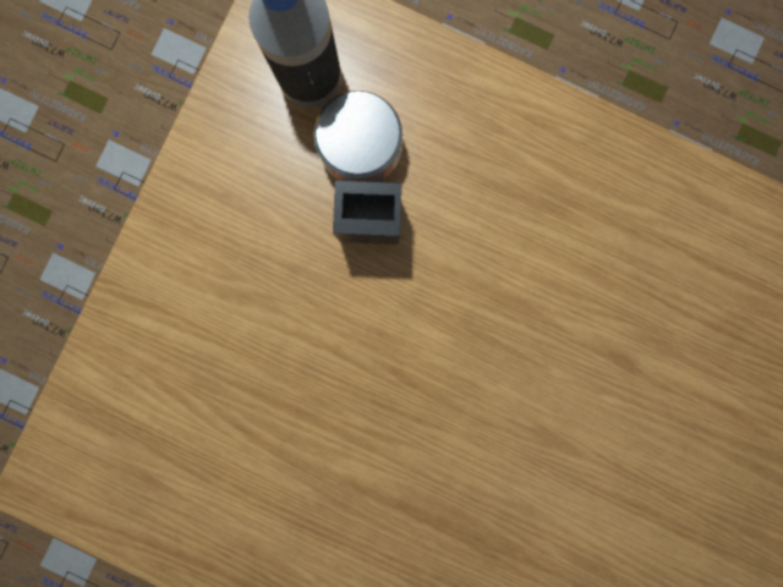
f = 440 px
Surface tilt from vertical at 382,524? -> 90 deg
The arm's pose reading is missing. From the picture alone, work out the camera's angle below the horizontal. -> 89 deg
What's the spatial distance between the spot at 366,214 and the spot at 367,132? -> 0.076 m
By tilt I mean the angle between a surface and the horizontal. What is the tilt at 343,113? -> 0 deg
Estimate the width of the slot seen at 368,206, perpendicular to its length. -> 0.023 m
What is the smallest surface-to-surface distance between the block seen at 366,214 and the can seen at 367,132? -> 0.010 m
